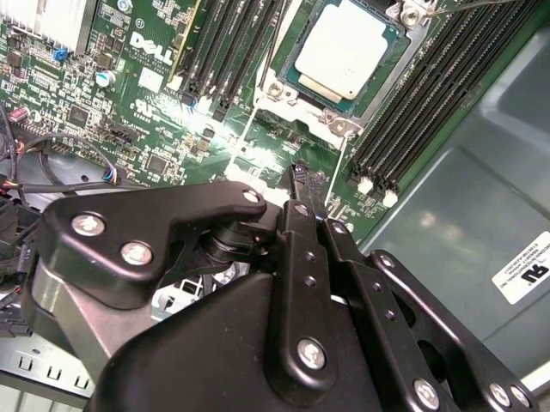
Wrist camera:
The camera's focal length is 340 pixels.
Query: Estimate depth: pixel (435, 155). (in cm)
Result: It's roughly 22.8 centimeters from the lens.
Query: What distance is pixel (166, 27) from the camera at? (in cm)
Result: 19.7 centimeters or so.
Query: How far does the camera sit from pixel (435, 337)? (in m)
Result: The depth is 0.103 meters.
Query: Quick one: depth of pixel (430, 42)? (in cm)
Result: About 19.5 centimeters from the camera.
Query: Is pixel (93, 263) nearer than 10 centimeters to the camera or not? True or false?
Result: True.
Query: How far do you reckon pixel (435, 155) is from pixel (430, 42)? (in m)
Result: Looks like 0.072 meters.
